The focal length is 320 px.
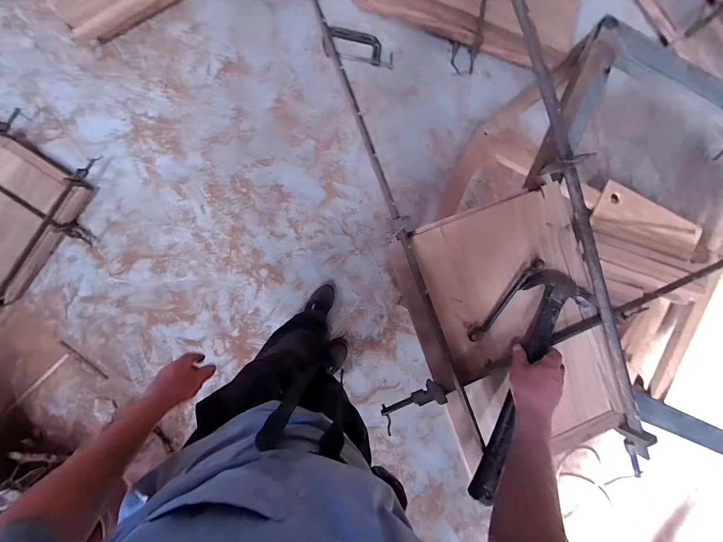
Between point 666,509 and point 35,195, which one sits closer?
point 35,195

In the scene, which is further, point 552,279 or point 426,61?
point 426,61

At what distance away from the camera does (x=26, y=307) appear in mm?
1171

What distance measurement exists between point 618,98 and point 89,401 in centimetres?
235.3

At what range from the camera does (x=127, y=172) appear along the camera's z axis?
1.202 m

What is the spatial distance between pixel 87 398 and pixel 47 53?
4.164 feet

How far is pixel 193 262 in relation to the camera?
124.3 cm

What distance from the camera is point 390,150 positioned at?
1323 millimetres

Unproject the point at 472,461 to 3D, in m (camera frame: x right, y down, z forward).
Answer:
(0.202, 0.346, 0.573)

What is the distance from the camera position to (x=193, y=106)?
47.53 inches

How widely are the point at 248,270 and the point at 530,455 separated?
43.57 inches

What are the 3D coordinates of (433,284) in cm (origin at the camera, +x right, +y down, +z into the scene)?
(13.3, 2.5, 57.6)

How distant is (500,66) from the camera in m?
1.285

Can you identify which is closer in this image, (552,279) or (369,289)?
(552,279)

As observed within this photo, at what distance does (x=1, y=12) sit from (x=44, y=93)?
1.001ft

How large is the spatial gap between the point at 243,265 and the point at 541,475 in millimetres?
1127

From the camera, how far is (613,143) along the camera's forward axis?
4.513 ft

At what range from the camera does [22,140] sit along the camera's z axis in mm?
1119

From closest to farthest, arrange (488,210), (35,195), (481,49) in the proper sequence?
(488,210)
(35,195)
(481,49)

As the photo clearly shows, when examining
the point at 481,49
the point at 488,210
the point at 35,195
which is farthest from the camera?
the point at 481,49

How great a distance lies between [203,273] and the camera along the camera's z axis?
124.2 cm

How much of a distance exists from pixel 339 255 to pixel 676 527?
6.249 feet

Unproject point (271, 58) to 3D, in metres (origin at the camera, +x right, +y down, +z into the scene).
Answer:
(-0.354, -0.836, 1.240)
